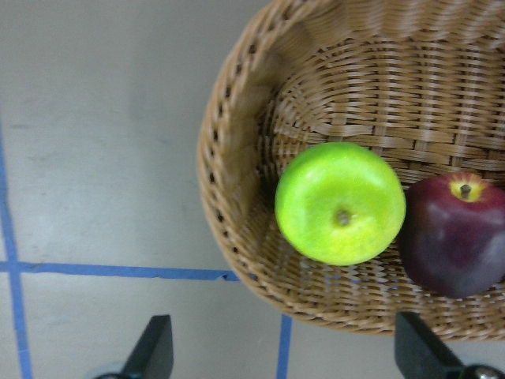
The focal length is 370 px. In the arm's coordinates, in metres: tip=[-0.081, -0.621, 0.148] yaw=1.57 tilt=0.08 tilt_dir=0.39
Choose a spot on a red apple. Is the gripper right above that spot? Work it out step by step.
Red apple: pixel (451, 237)
Spot straight below the gripper: (265, 239)
Offset right in the picture: about 0.123 m
Offset up in the picture: about 0.006 m
Picture right, in the arm's axes = (cos(yaw), sin(yaw)) = (cos(1.57), sin(1.57)) = (0.001, 1.000)
Picture up, in the arm's axes = (-sin(yaw), cos(yaw)) = (-1.000, 0.001)
Move = offset right * picture right + offset up * picture up = 0.123 * (0.001, 1.000) + 0.006 * (-1.000, 0.001) = (-0.006, 0.123) m
Goal = tip + move = (-0.081, -0.621) + (-0.006, 0.123) = (-0.087, -0.498) m
Length of the move = sqrt((-0.006)^2 + 0.123^2) = 0.123 m
Lined up (within 0.02 m)? 0.123 >= 0.02, so no
